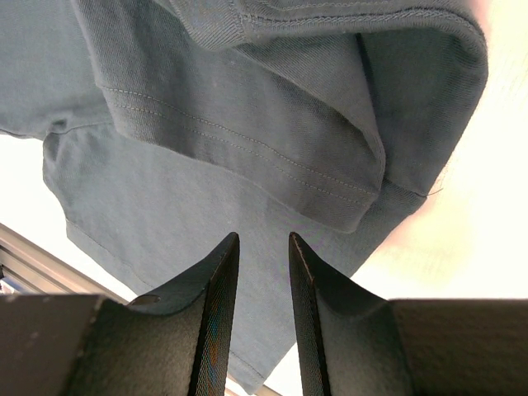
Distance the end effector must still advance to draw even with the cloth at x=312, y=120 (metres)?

0.03

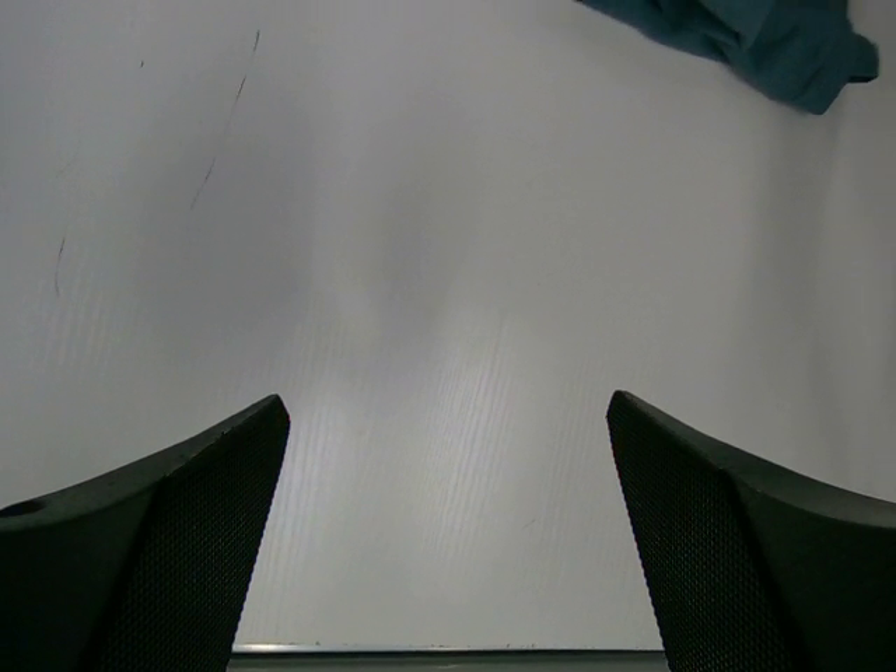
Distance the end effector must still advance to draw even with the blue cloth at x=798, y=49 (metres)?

0.27

